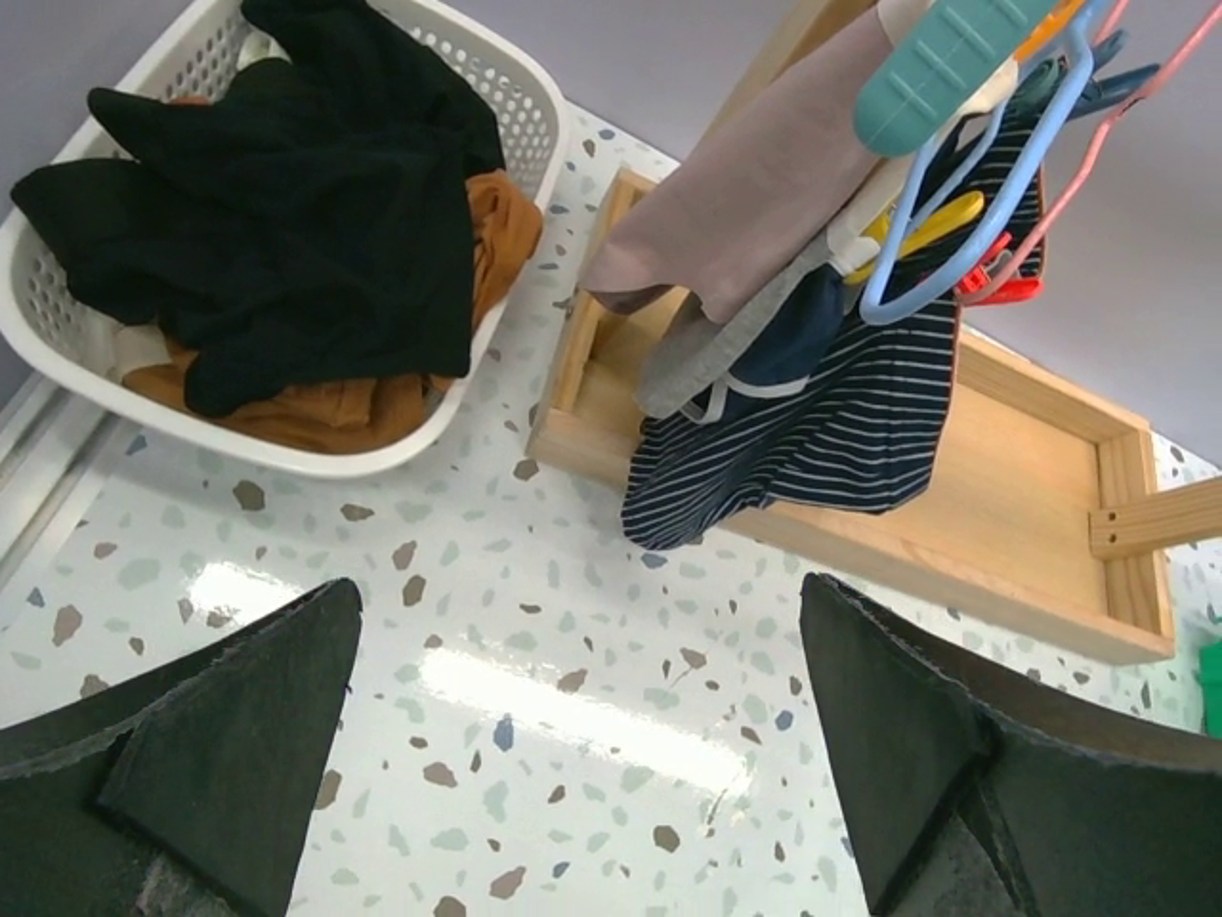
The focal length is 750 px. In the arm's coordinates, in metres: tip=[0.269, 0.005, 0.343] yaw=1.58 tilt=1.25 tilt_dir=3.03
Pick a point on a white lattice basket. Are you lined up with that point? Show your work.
White lattice basket: pixel (48, 325)
Going straight down, the gripper lands at: (402, 706)
Offset right in the image ≈ -0.206 m
Offset up in the image ≈ 0.180 m
Image right, in the arm's axes = (cos(yaw), sin(yaw)) = (cos(1.58), sin(1.58)) = (-0.009, 1.000)
Image up, in the arm's axes = (-sin(yaw), cos(yaw)) = (-1.000, -0.009)
Move = offset right × image right + offset up × image up = -0.206 × (-0.009, 1.000) + 0.180 × (-1.000, -0.009) = (-0.178, -0.208) m
New position = tip + move = (0.269, 0.005) + (-0.178, -0.208) = (0.091, -0.203) m
Distance to move = √((-0.178)² + (-0.208)²) = 0.274 m
Lined up (within 0.02 m)? 0.274 ≥ 0.02, so no
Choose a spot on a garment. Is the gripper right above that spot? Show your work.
Garment: pixel (766, 182)
Going straight down, the gripper lands at: (402, 706)
Offset right in the image ≈ 0.081 m
Offset up in the image ≈ 0.164 m
Image right, in the arm's axes = (cos(yaw), sin(yaw)) = (cos(1.58), sin(1.58)) = (-0.009, 1.000)
Image up, in the arm's axes = (-sin(yaw), cos(yaw)) = (-1.000, -0.009)
Move = offset right × image right + offset up × image up = 0.081 × (-0.009, 1.000) + 0.164 × (-1.000, -0.009) = (-0.165, 0.080) m
New position = tip + move = (0.269, 0.005) + (-0.165, 0.080) = (0.104, 0.085) m
Distance to move = √((-0.165)² + 0.080²) = 0.183 m
Lined up (within 0.02 m)? 0.183 ≥ 0.02, so no
